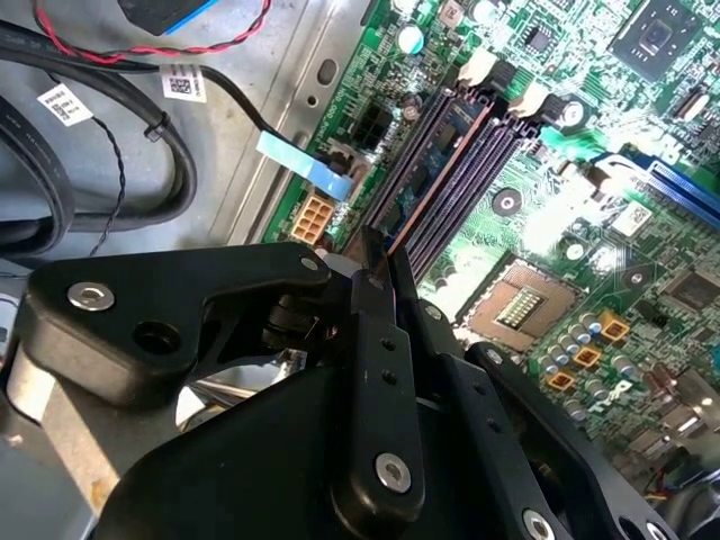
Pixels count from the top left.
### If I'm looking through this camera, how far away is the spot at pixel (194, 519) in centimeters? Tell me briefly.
The spot at pixel (194, 519) sits 5.2 centimetres from the camera.

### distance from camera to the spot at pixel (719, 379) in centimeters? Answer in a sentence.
The distance from the camera to the spot at pixel (719, 379) is 22.7 centimetres.

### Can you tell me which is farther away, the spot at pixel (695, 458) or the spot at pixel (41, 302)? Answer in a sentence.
Of the spot at pixel (695, 458) and the spot at pixel (41, 302), the more remote from the camera is the spot at pixel (695, 458).

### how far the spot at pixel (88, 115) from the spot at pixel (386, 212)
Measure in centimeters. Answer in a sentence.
The estimated distance from the spot at pixel (386, 212) to the spot at pixel (88, 115) is 11.5 centimetres.

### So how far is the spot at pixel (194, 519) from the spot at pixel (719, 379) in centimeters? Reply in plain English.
Straight-line distance, the spot at pixel (194, 519) to the spot at pixel (719, 379): 27.2 centimetres.

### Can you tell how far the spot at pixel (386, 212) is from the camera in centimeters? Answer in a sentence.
From the lens, the spot at pixel (386, 212) is about 17.5 centimetres away.

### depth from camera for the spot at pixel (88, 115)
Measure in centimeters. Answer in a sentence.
Seen from the camera, the spot at pixel (88, 115) lies at a depth of 16.0 centimetres.

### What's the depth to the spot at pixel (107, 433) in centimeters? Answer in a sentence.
In this image, the depth of the spot at pixel (107, 433) is roughly 6.2 centimetres.

